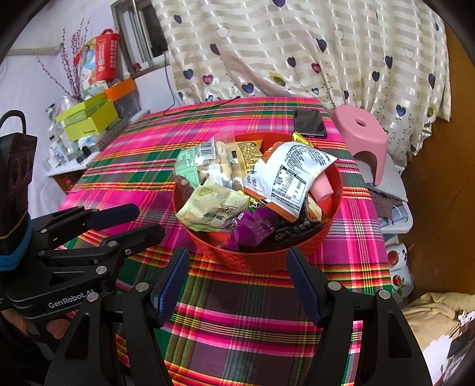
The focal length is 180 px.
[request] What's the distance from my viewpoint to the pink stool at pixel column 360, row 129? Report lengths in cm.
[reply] Around 46.5 centimeters.
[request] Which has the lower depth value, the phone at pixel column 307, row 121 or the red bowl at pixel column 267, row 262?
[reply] The red bowl.
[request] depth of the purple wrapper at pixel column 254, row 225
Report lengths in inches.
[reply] Around 7.0 inches.
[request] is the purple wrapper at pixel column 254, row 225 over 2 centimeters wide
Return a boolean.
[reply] True
